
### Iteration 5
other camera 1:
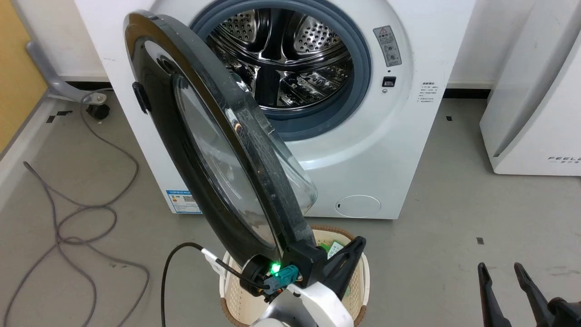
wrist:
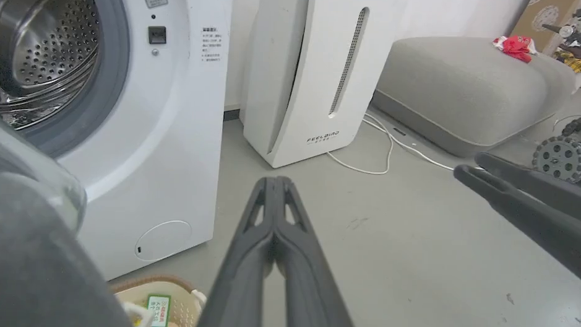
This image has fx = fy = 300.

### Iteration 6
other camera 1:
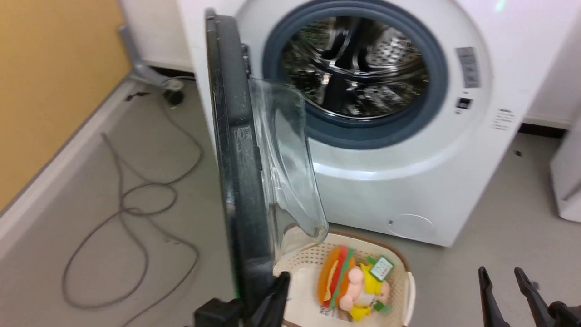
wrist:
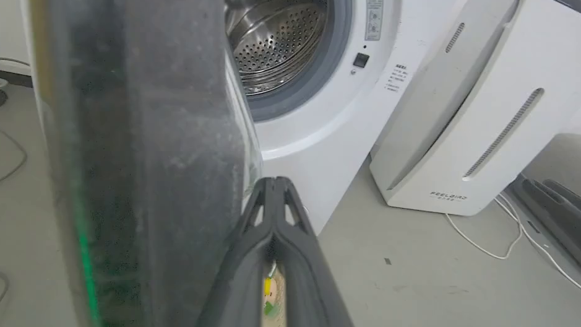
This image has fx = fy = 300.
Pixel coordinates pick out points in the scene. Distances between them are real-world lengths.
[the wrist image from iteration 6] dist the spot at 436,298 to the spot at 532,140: 20.9 inches
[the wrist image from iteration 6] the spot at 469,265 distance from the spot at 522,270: 8.5 inches
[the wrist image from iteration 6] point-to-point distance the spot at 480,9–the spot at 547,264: 35.5 inches
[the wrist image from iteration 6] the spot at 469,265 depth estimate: 36.8 inches
